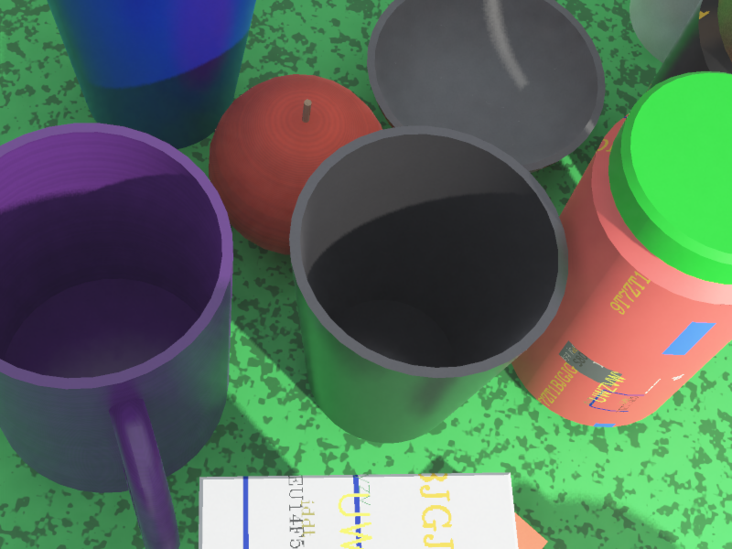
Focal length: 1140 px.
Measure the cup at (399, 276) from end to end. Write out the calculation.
Real size ~ 9.2 cm
Opposite edges: (304, 358), (525, 169)
Size in the image = sqrt((525 - 304)**2 + (358 - 169)**2) = 291 px
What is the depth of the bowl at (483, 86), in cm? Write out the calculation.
Real size ~ 9.2 cm
Opposite edges: (371, 86), (604, 86)
Size in the image = 604 - 371 = 233 px
Distance from the camera = focal length * real size / size in the image = 1140 * 9.2 / 233 = 45.0 cm
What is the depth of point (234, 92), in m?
0.45
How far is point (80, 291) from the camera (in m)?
0.41
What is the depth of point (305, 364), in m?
0.41
